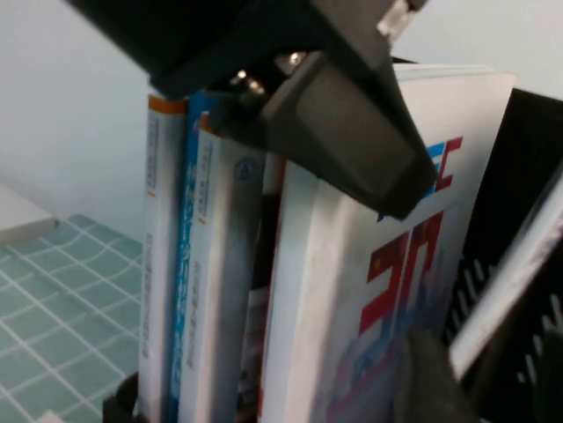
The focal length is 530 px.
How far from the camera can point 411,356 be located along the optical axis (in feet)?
0.32

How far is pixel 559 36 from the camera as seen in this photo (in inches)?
16.31

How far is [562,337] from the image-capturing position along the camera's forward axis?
109 mm

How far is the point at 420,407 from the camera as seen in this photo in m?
0.08

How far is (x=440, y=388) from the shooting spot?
8.6 cm

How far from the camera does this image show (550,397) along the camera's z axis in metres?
0.11

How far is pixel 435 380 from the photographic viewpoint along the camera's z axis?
0.09 metres
